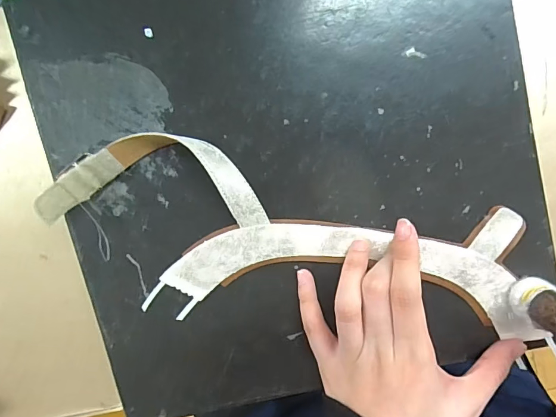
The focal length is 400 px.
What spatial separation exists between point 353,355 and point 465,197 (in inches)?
4.73

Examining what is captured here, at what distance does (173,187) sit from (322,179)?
0.319 ft

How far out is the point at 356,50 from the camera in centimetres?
24.2

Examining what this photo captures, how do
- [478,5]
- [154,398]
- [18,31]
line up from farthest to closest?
[154,398], [18,31], [478,5]

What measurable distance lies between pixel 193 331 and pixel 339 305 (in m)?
0.109

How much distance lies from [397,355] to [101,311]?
7.85 inches

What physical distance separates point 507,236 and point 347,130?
0.119m

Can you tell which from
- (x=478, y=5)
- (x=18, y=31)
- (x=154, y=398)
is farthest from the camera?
(x=154, y=398)

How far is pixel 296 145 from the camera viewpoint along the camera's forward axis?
25.4 cm

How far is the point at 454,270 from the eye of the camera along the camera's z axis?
0.825 ft

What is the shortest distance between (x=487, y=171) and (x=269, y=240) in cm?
14.2

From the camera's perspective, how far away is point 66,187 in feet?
0.823

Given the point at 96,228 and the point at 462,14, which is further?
the point at 96,228

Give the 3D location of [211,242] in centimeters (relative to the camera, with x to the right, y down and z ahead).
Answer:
(-4.3, 2.2, 26.3)

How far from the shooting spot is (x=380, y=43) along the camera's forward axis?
0.241 m

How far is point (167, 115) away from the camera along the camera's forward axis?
25.9 cm

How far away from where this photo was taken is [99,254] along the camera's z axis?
275 mm

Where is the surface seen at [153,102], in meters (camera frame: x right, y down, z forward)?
(-0.079, -0.067, 0.258)

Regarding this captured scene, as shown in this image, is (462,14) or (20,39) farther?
(20,39)

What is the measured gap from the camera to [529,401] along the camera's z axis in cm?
34.6

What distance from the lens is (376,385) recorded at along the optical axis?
23.4 cm

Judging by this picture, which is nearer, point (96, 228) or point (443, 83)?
point (443, 83)

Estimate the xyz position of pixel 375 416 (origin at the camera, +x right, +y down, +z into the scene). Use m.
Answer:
(0.057, 0.121, 0.232)
